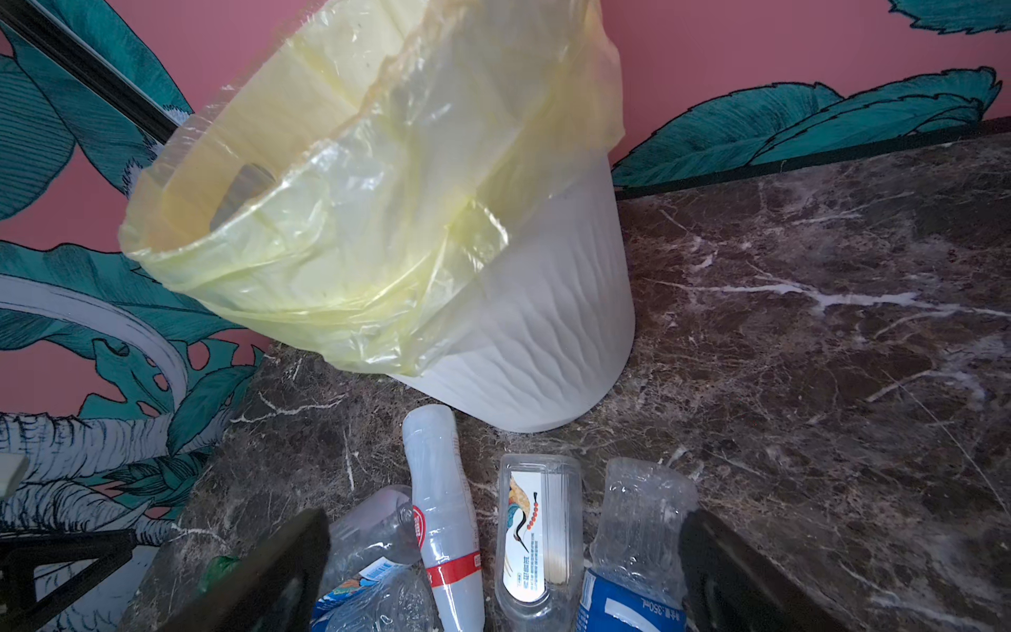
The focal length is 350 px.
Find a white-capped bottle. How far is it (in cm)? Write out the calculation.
Pixel: (444, 505)
Opposite edges: (415, 523), (475, 515)
Apparent span = √((475 - 415)² + (523 - 515)²) = 61 px
Real span ≈ 5.2 cm
Distance from the camera = focal length · real span / apparent span = 350 · 5.2 / 61 = 29.8 cm
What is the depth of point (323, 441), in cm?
48.8
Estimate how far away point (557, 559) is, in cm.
24.9
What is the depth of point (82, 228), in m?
0.517
